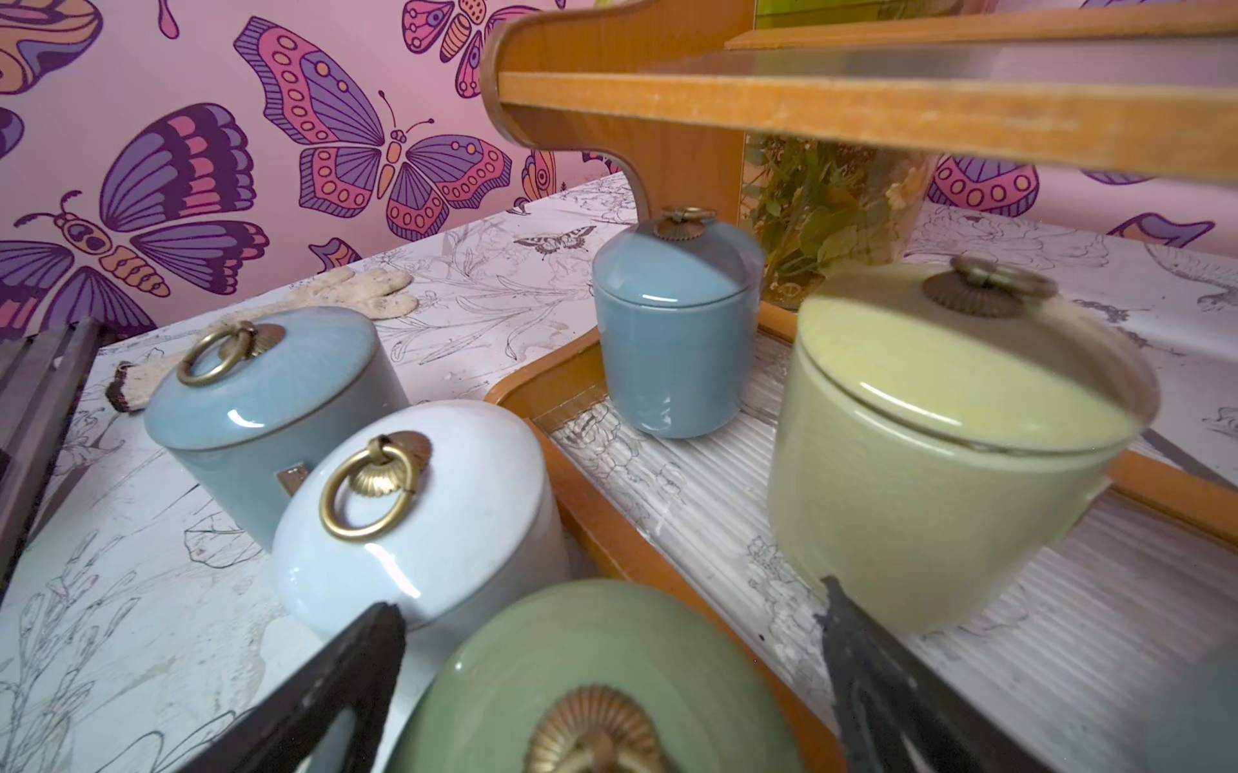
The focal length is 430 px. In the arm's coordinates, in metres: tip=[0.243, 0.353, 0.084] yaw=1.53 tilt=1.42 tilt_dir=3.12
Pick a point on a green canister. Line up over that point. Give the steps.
Green canister: at (603, 670)
Where the gripper would land: (611, 628)
Gap right in the image ≈ -0.001 m
Gap up in the image ≈ -0.012 m
Image right, in the arm's axes = (cos(yaw), sin(yaw)) = (cos(1.53), sin(1.53)) = (0.041, 0.999)
Image up, in the arm's axes = (-sin(yaw), cos(yaw)) = (-0.999, 0.041)
Move = gap right · image right + gap up · image up = -0.001 · (0.041, 0.999) + (-0.012) · (-0.999, 0.041) = (0.012, -0.001) m
Goal = tip + move = (0.243, 0.353) + (0.012, -0.001) = (0.255, 0.352) m
Distance to move = √(0.012² + (-0.001)²) = 0.012 m
Lined up already (within 0.02 m)? 0.012 < 0.02, so yes
